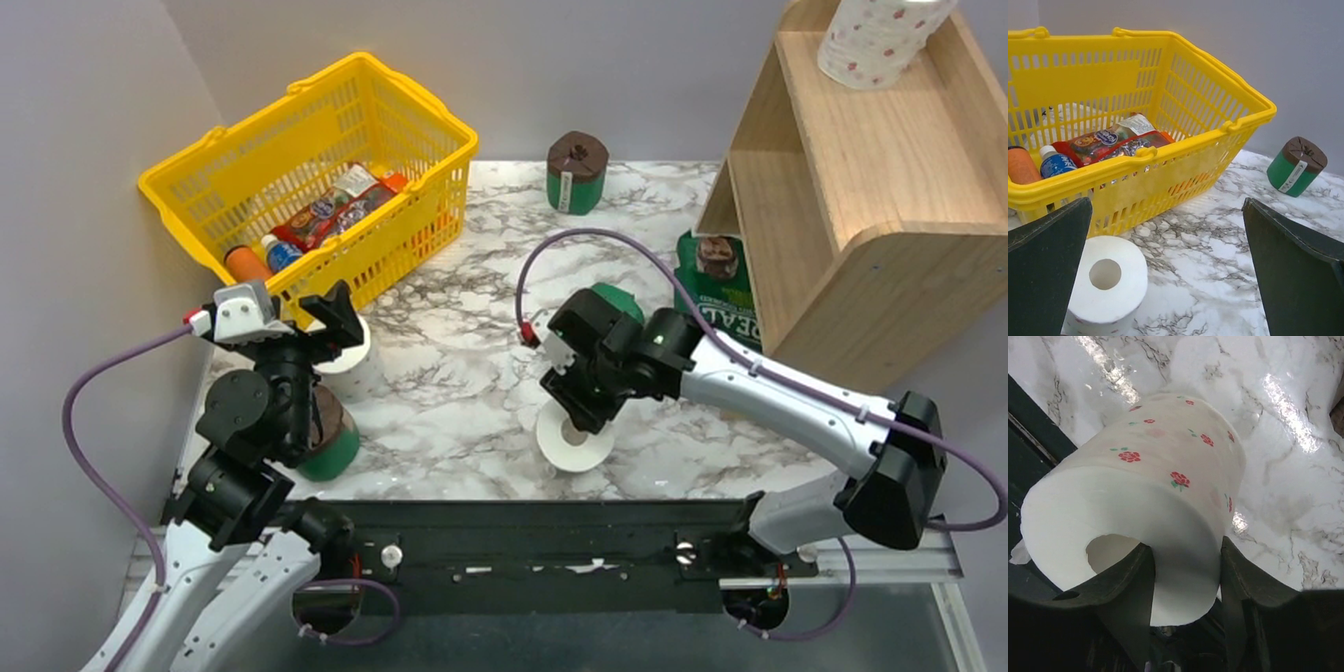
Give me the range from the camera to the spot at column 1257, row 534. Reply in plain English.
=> The z-distance from the camera to the spot at column 1257, row 534 is 29.1 centimeters.
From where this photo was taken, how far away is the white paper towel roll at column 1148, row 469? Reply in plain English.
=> The distance from the camera to the white paper towel roll at column 1148, row 469 is 11.1 centimeters.
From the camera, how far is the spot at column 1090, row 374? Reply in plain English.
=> The camera sees the spot at column 1090, row 374 at a depth of 24.0 centimeters.
